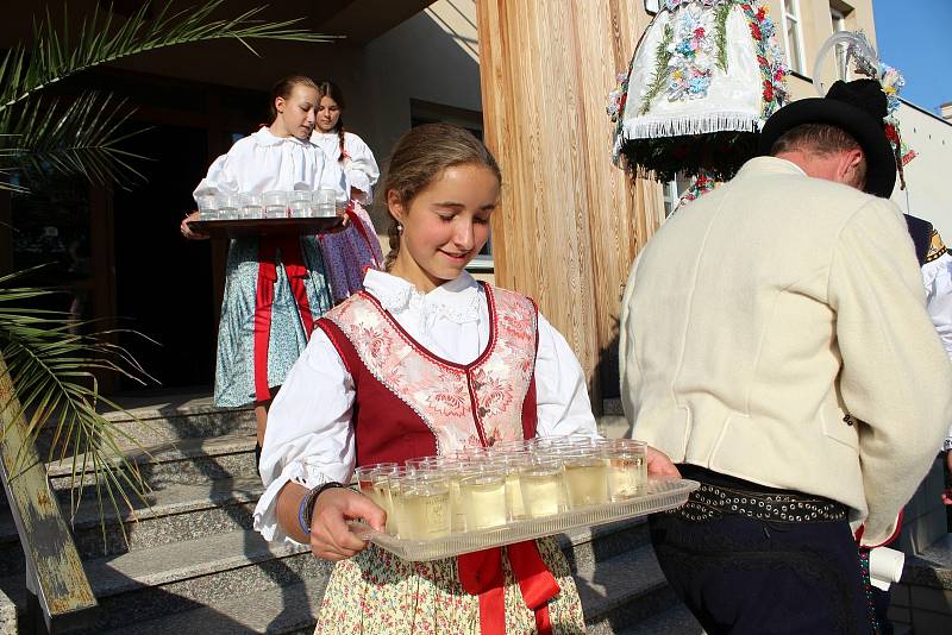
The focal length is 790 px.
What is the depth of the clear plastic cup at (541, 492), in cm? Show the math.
Edges: (542, 461), (542, 517)
True span ~ 8.9 cm
Span in pixels = 517 - 461 = 56 px
Depth = focal length * true span / span in pixels = 790 * 8.9 / 56 = 125.6 cm
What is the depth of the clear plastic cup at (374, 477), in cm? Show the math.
Edges: (354, 474), (397, 474)
True span ~ 7.0 cm
Span in pixels = 397 - 354 = 43 px
Depth = focal length * true span / span in pixels = 790 * 7.0 / 43 = 128.6 cm
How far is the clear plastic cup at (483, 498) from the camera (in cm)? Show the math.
Edges: (481, 466), (481, 530)
True span ~ 9.8 cm
Span in pixels = 530 - 466 = 64 px
Depth = focal length * true span / span in pixels = 790 * 9.8 / 64 = 121.0 cm
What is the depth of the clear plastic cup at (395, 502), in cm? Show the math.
Edges: (398, 466), (395, 536)
True span ~ 10.2 cm
Span in pixels = sqrt((398 - 395)**2 + (536 - 466)**2) = 70 px
Depth = focal length * true span / span in pixels = 790 * 10.2 / 70 = 115.1 cm
